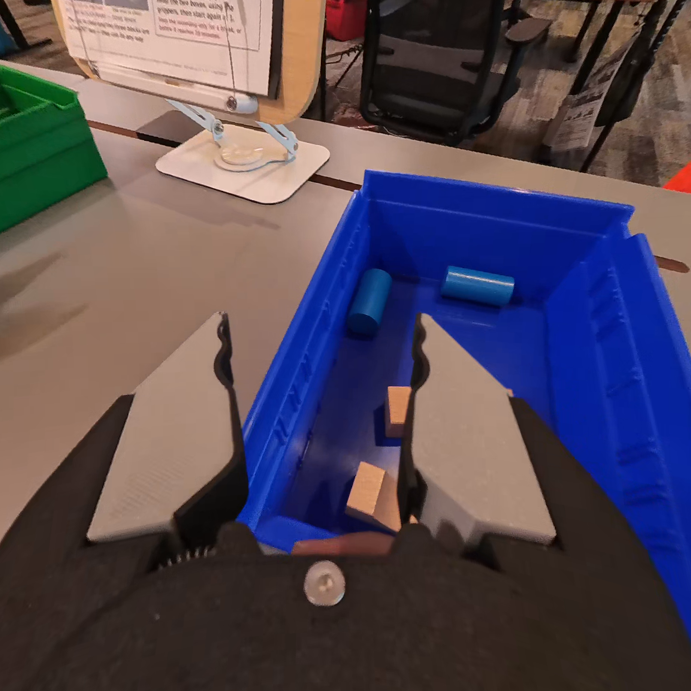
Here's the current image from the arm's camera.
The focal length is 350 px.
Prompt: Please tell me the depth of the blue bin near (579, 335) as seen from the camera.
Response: Around 29.1 centimetres.

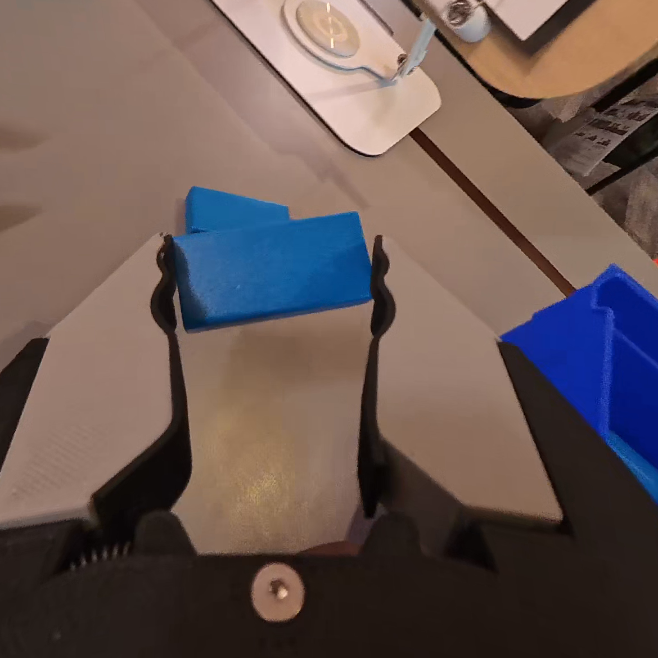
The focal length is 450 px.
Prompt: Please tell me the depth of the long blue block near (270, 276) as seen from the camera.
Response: Around 13.5 centimetres.

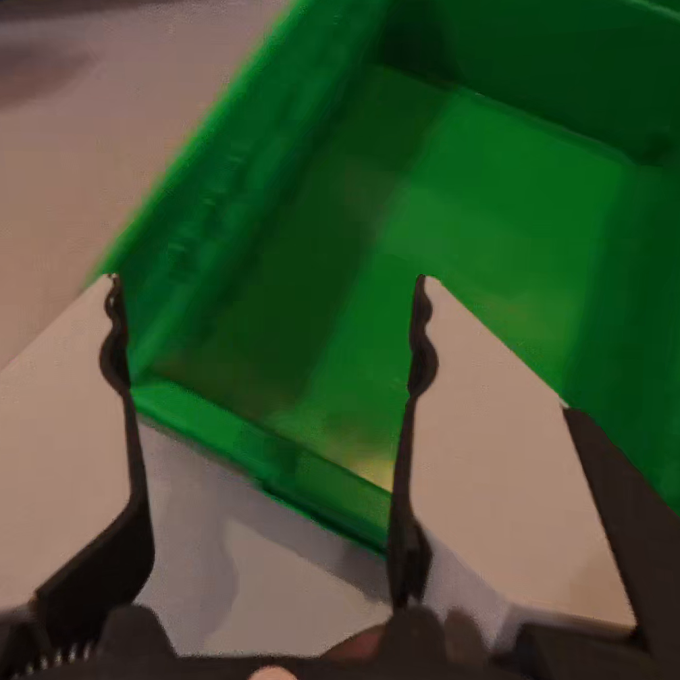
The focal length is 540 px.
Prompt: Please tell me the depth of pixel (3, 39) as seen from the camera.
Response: Around 30.8 centimetres.

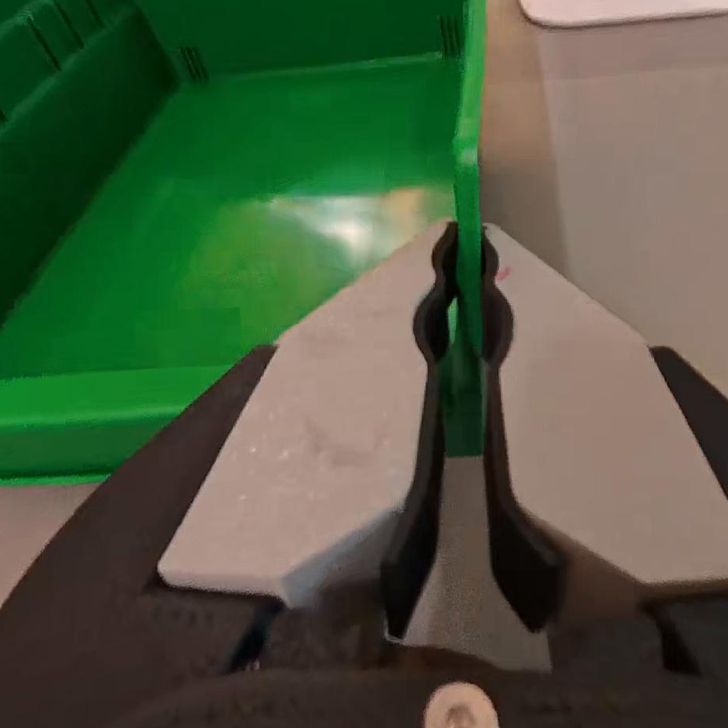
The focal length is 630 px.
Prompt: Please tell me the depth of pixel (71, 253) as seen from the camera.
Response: Around 29.8 centimetres.

